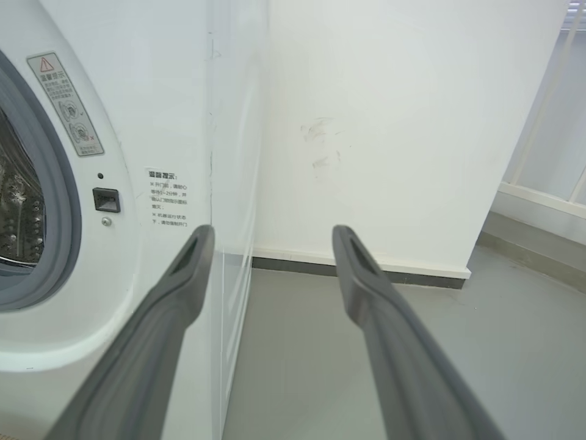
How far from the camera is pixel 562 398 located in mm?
689

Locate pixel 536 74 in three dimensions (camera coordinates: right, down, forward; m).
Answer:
(0.594, -0.354, 0.752)

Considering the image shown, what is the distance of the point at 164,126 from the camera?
0.699 ft

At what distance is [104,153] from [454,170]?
866mm

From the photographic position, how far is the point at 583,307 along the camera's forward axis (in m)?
0.996

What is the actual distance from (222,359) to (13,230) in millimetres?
506

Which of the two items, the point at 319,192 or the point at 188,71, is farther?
the point at 319,192

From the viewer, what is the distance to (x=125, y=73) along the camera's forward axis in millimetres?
197

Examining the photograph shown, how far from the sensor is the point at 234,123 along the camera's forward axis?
311 mm

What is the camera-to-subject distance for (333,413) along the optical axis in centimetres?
60.1

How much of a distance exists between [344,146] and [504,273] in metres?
0.796

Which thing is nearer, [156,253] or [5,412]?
[156,253]

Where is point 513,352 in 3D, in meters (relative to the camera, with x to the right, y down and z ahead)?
(0.567, 0.340, 0.802)

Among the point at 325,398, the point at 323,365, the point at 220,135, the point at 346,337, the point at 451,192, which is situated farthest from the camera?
the point at 451,192

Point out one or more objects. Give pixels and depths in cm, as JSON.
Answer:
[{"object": "white wall", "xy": [397, 121], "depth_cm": 80.8}]

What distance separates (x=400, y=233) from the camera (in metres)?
0.942

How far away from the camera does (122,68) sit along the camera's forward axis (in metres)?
0.196

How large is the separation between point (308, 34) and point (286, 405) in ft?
2.713
